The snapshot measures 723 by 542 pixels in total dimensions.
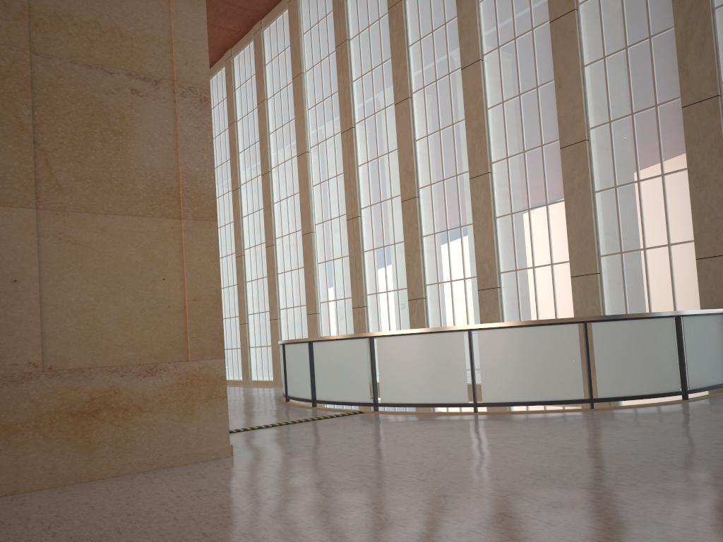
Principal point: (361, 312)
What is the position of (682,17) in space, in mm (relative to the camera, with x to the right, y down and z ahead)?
(7320, -6724, 14251)

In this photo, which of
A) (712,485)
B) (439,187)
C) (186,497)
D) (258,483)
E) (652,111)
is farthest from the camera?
(439,187)

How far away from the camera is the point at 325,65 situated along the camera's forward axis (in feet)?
85.2

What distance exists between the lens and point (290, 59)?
92.3 feet

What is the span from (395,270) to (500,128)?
6394 mm

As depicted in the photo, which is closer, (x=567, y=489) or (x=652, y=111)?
(x=567, y=489)

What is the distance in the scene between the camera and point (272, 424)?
12.5 metres

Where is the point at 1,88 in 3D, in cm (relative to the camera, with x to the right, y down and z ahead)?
(-450, -279, 781)

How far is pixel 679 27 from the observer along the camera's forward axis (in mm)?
14306

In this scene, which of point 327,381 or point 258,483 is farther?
point 327,381

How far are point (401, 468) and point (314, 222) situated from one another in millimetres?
20282

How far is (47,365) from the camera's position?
7907mm

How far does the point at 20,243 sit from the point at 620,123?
45.5ft

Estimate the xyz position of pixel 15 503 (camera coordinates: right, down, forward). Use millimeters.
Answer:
(-3890, 2157, 7031)

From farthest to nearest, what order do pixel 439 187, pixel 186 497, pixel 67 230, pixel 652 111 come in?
1. pixel 439 187
2. pixel 652 111
3. pixel 67 230
4. pixel 186 497

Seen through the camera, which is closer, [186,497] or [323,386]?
[186,497]

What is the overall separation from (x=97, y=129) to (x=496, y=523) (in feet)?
23.5

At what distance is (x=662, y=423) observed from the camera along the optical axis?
9.71 metres

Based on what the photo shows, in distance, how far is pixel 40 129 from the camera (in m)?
8.08

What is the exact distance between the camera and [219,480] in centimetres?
758

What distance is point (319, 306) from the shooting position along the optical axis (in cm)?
2670

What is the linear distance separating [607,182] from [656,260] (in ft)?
7.96

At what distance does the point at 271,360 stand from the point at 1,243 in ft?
74.4
